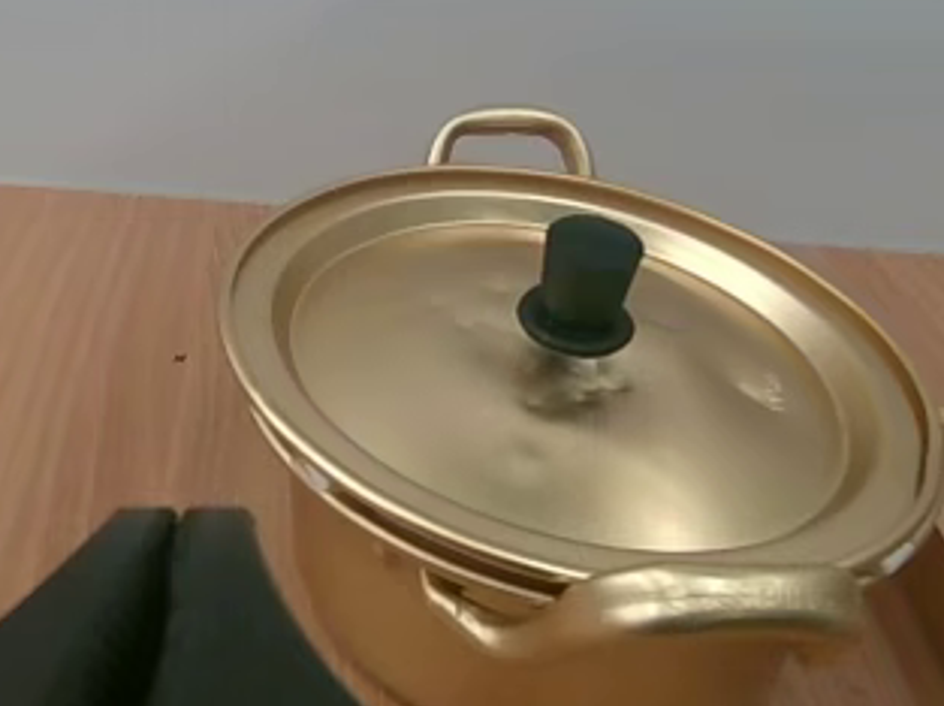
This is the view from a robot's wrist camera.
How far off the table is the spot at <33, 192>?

Approximately 0.0 cm

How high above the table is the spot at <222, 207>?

Approximately 0.0 cm

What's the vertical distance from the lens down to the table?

Approximately 23.2 cm

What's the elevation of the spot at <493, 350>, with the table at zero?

Approximately 7.7 cm

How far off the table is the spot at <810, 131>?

Approximately 5.1 cm

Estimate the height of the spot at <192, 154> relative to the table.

Approximately 2.1 cm

